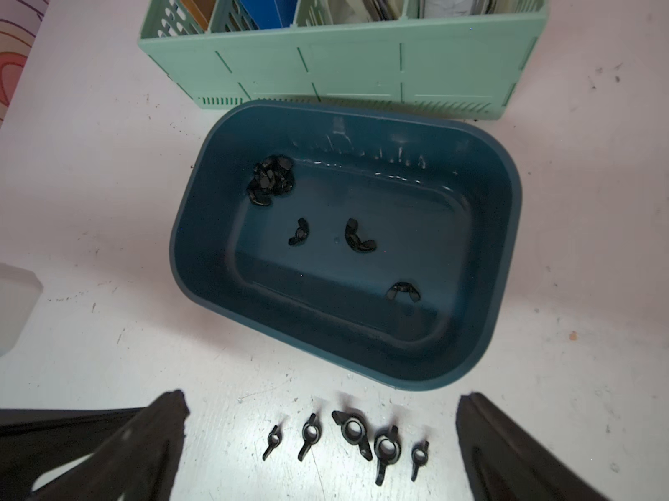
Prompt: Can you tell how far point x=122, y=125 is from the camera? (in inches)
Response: 15

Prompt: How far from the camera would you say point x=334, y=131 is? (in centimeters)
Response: 24

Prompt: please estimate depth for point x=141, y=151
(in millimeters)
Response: 353

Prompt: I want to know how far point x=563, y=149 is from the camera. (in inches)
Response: 9

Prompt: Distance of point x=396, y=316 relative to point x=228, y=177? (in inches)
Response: 8

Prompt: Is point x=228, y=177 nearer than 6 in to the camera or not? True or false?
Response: False

